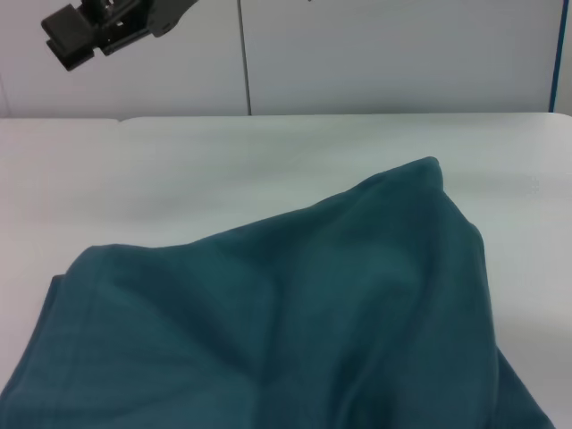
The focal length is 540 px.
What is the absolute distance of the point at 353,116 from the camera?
716 millimetres

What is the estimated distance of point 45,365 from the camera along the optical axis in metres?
0.251

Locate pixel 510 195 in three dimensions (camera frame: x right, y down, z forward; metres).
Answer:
(0.194, -0.019, 0.461)

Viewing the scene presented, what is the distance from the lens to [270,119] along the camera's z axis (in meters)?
0.733

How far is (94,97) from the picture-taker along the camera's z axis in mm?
811

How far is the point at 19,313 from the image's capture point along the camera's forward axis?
0.349 metres

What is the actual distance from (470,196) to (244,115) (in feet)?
1.282

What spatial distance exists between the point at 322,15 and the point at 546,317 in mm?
503

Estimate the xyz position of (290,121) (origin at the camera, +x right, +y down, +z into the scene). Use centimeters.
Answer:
(1.4, -12.6, 71.6)

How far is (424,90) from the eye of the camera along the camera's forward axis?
70.5 cm

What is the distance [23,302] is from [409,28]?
21.23 inches

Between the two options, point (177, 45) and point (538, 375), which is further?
point (177, 45)

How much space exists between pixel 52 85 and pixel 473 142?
60.2 cm

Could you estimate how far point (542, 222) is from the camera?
41.4cm

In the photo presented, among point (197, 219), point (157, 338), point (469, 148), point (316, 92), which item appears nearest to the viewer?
point (157, 338)

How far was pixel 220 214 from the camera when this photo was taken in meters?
0.464

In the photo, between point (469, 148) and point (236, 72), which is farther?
point (236, 72)

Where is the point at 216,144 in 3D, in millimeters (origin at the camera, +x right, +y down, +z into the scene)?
(-75, -88, 649)

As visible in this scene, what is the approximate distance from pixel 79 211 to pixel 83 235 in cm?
5.6

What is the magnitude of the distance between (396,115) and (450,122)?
7.4 cm

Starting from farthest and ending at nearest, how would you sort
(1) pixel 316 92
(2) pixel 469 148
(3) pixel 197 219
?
1. (1) pixel 316 92
2. (2) pixel 469 148
3. (3) pixel 197 219

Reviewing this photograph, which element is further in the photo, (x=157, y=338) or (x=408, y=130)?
(x=408, y=130)

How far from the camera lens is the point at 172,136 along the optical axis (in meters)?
0.694
